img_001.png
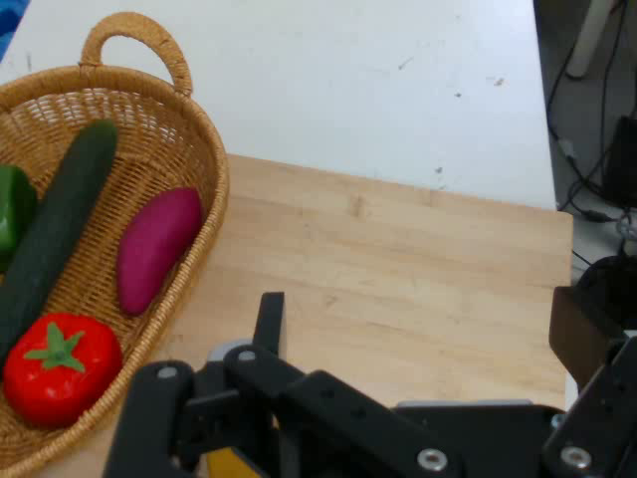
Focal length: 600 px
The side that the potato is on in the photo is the left.
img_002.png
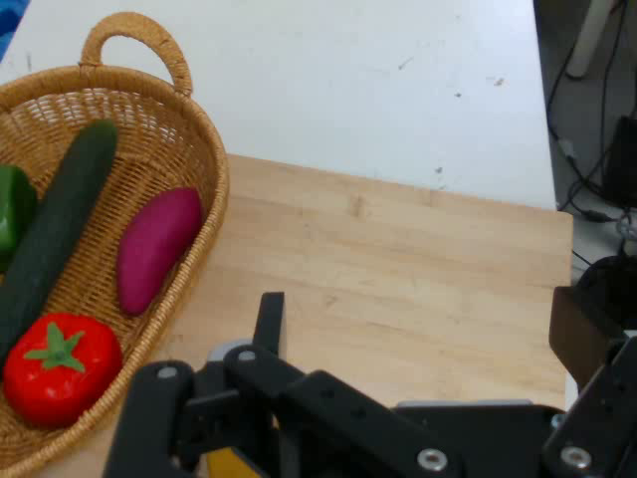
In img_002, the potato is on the left.
